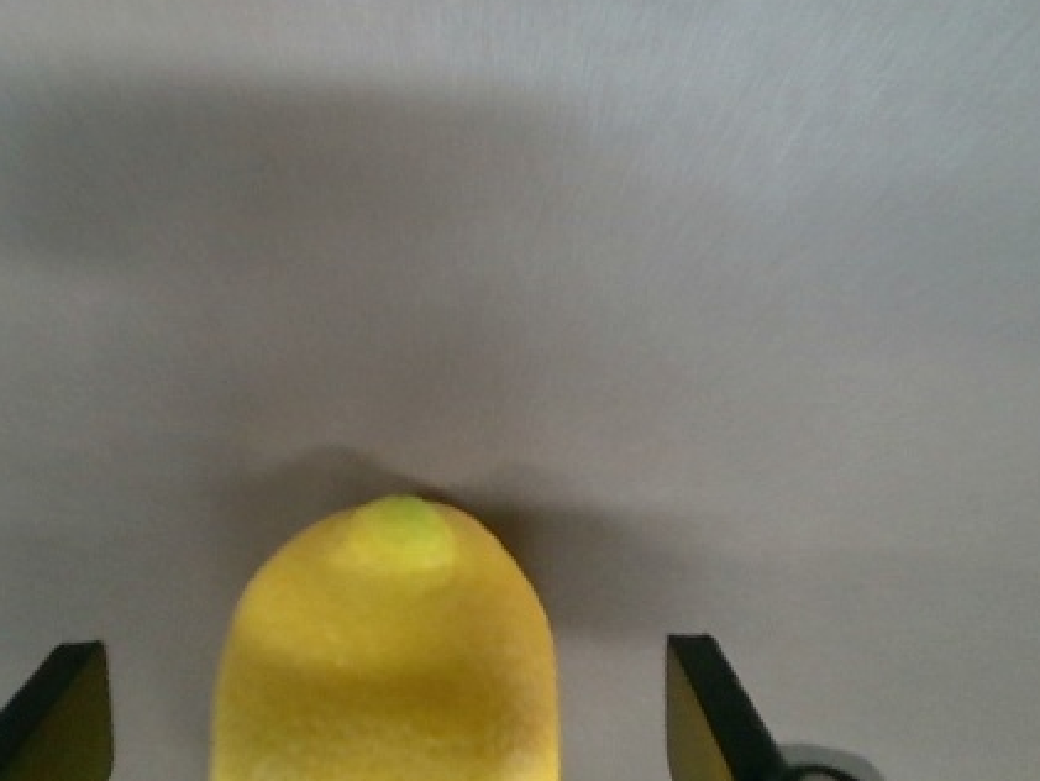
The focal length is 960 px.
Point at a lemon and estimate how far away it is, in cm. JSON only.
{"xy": [386, 713], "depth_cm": 13.6}
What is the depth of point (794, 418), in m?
0.185
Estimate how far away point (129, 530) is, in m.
0.193
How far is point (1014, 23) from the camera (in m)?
0.169
